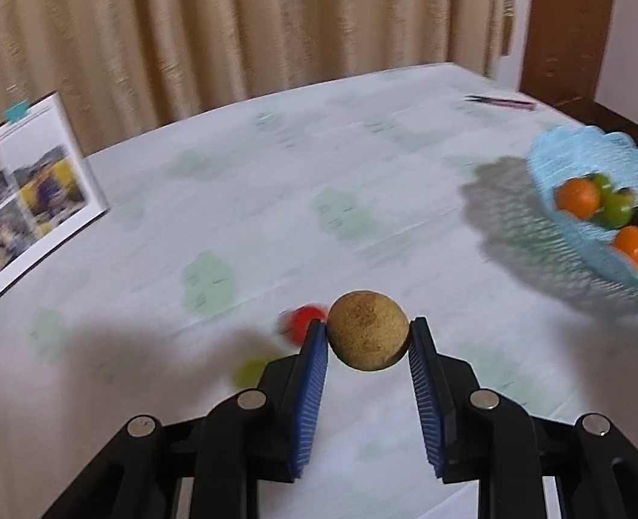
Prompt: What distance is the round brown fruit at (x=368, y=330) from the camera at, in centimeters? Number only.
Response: 11

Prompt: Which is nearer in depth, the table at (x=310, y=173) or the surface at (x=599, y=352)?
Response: surface at (x=599, y=352)

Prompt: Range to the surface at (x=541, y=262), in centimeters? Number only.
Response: 25

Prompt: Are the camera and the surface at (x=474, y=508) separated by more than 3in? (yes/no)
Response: Yes

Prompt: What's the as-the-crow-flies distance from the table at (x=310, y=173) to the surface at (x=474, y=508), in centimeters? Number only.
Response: 31

